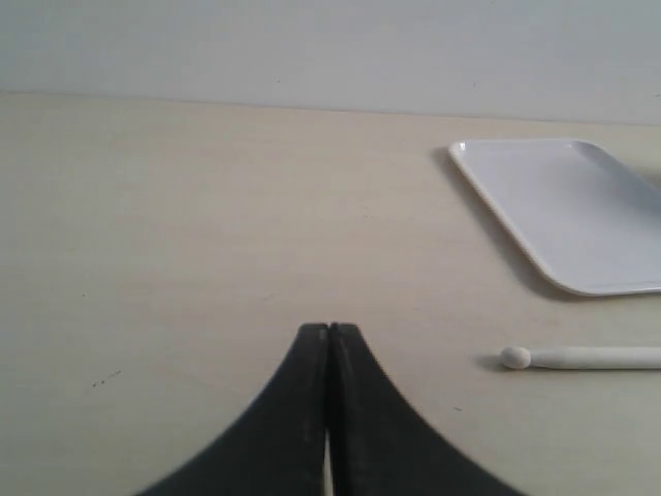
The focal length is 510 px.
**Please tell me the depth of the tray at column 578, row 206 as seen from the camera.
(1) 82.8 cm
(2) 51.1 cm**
(2) 51.1 cm

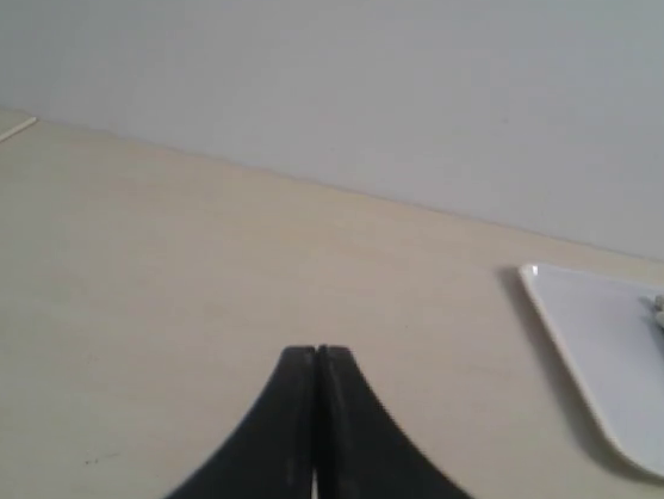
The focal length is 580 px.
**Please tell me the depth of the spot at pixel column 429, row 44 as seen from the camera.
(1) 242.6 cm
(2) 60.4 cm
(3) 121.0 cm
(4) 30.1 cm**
(2) 60.4 cm

